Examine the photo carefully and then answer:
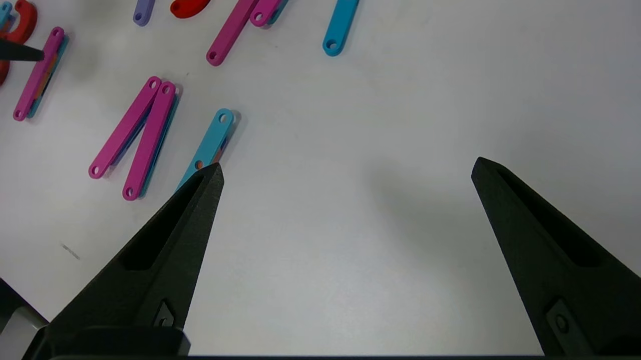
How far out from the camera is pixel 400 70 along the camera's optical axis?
28.0 cm

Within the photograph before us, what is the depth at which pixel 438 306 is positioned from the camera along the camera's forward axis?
0.777 ft

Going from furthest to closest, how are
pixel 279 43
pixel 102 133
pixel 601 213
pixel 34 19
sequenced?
1. pixel 34 19
2. pixel 102 133
3. pixel 279 43
4. pixel 601 213

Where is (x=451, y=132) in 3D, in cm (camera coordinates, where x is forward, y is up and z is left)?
(25.8, 4.1, -10.2)

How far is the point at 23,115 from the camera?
40.5 cm

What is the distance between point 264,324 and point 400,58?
0.838 feet

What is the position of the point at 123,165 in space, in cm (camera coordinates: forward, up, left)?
(35.2, 2.1, 21.7)

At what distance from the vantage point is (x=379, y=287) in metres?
0.251

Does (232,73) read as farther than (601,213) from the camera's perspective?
Yes

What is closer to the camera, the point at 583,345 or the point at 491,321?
the point at 583,345

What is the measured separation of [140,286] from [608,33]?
0.329m

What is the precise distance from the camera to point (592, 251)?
78 mm

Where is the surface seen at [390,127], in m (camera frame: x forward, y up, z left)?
(0.273, 0.048, -0.057)

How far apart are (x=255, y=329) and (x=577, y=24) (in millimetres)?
350

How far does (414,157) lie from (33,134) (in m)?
0.463

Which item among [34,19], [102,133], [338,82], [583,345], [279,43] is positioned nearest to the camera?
[583,345]

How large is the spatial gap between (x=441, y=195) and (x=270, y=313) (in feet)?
0.557

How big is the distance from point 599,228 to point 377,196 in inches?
5.94

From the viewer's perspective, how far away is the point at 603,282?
7.1cm

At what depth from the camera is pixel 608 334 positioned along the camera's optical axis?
6.6 cm

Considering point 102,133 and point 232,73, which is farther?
point 102,133

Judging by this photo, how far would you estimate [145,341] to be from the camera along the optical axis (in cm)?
6.0

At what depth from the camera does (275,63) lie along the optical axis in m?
0.318
